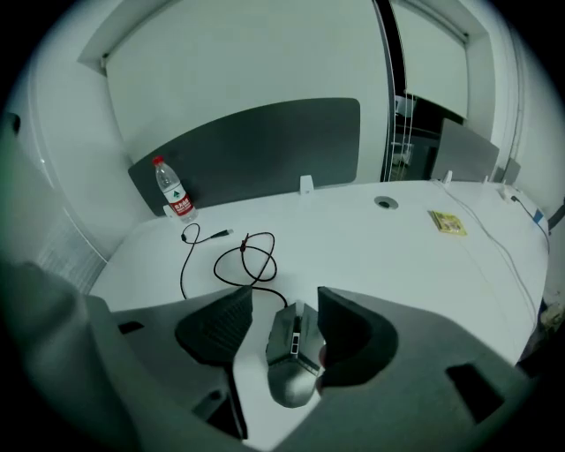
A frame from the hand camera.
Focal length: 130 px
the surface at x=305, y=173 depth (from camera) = 14 inches
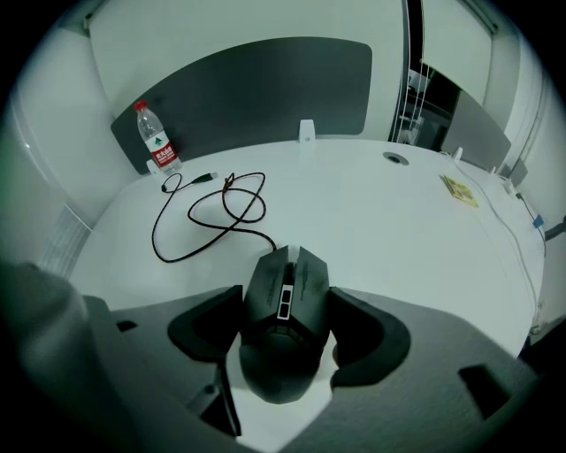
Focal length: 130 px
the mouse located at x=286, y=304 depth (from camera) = 3 inches
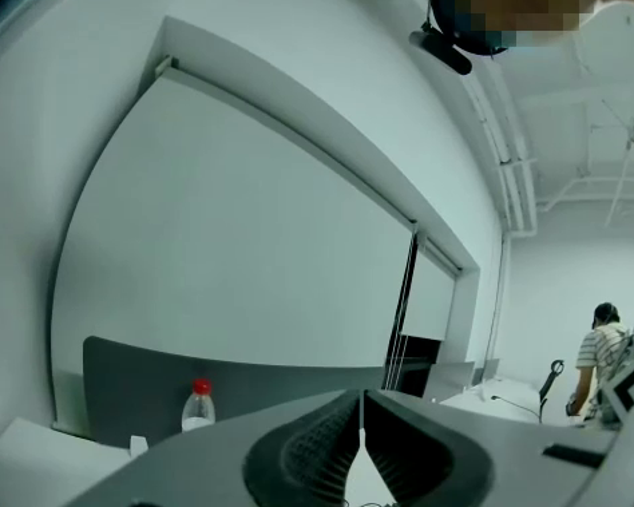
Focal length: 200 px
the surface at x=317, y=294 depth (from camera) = 27 inches
